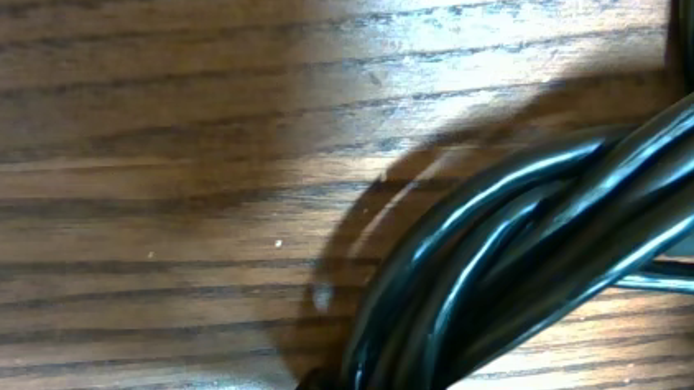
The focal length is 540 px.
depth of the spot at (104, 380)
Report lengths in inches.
About 3.5 in.
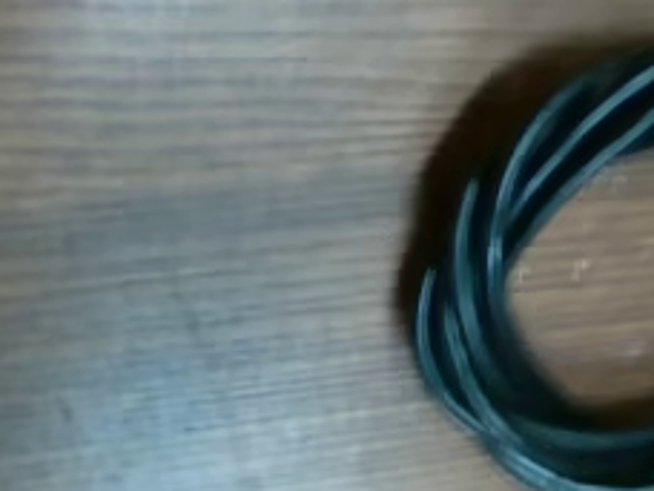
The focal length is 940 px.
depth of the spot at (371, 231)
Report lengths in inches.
About 7.2 in.
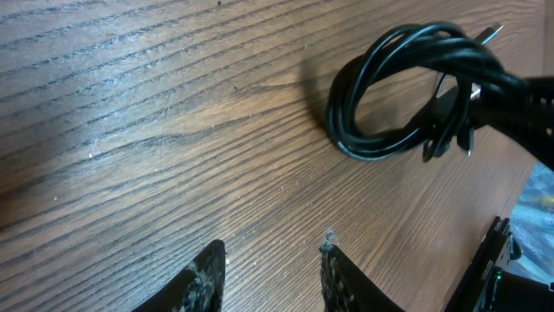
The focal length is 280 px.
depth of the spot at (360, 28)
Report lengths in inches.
About 8.5 in.
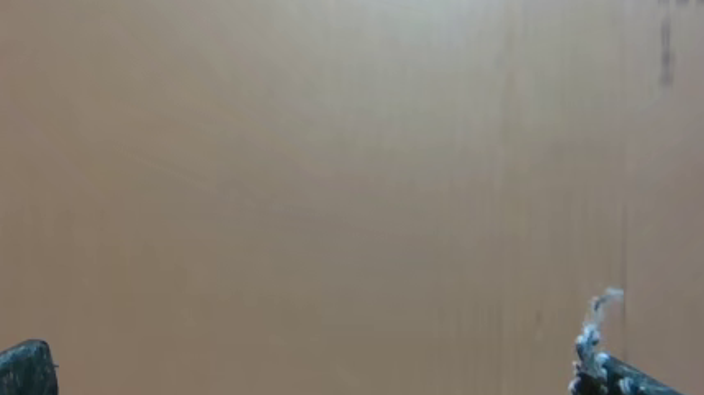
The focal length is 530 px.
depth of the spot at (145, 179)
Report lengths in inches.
About 25.3 in.
